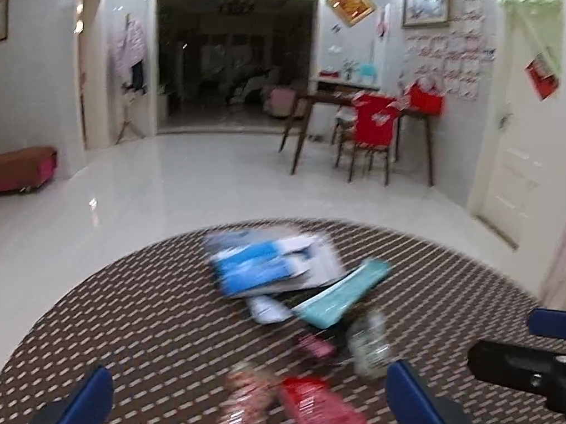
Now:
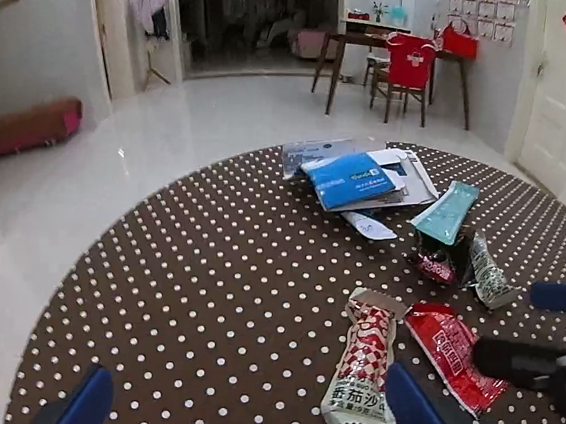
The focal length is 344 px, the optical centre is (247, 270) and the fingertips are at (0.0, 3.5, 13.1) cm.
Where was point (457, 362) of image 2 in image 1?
out of view
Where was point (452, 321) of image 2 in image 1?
[321, 391]
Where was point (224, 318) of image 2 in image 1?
[138, 381]
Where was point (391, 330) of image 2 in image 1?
[265, 398]
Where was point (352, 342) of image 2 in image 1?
[230, 406]
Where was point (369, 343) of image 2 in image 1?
[244, 407]
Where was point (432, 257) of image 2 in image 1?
[318, 335]
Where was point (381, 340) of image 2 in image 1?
[255, 405]
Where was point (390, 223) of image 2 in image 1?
[289, 305]
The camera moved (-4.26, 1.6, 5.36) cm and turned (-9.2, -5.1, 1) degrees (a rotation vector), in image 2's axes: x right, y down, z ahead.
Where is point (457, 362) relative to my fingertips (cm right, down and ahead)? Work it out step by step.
Match in image 1: out of view, so can't triangulate
Depth by eye ≈ 14.4 cm
Right of the camera ≈ 10.5 cm
Down from the camera ≈ 4.6 cm
From the fingertips = (right, down, depth) - fingertips = (10.5, 4.6, 14.4) - (0.0, 3.5, 13.1) = (10.5, 1.1, 1.3) cm
Is that point where the fingertips would close? no
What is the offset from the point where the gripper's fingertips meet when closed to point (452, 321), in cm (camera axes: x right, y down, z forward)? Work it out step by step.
Match in image 1: (321, 391)
Lens distortion: too large to triangulate
Depth by eye ≈ 15.6 cm
Right of the camera ≈ 10.8 cm
Down from the camera ≈ 2.7 cm
From the fingertips = (right, down, depth) - fingertips = (10.8, 2.7, 15.6) - (0.0, 3.5, 13.1) = (10.8, -0.8, 2.5) cm
Is that point where the fingertips would close? no
